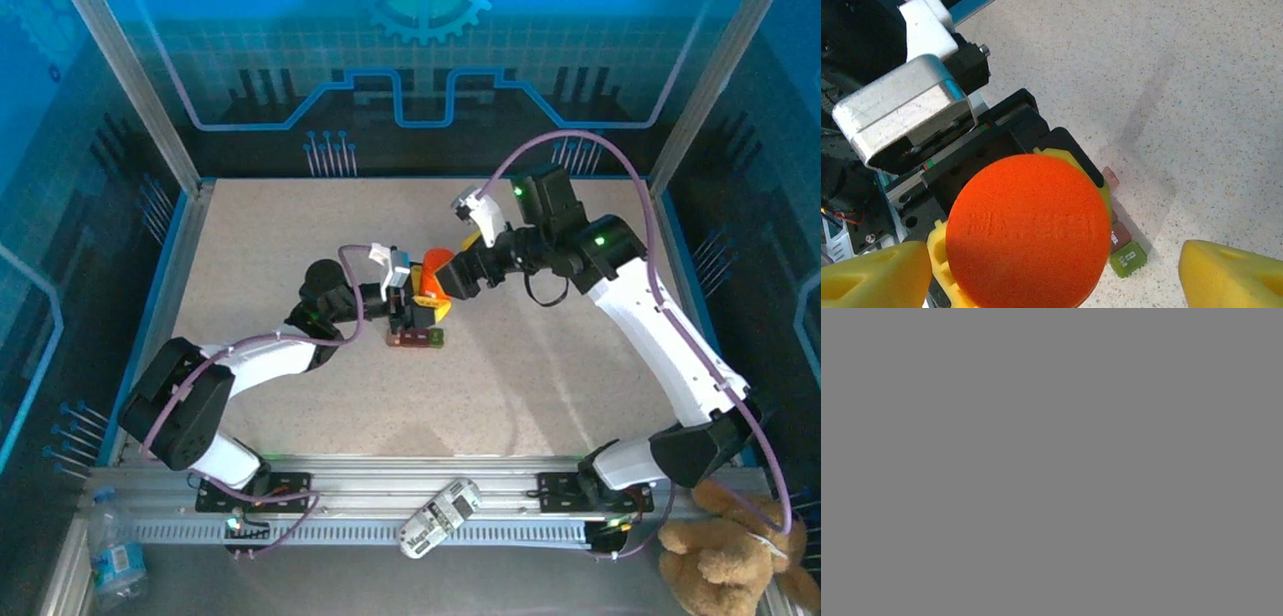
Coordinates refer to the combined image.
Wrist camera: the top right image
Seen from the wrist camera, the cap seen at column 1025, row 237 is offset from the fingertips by 0.008 meters left.
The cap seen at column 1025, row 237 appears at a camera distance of 0.090 meters.
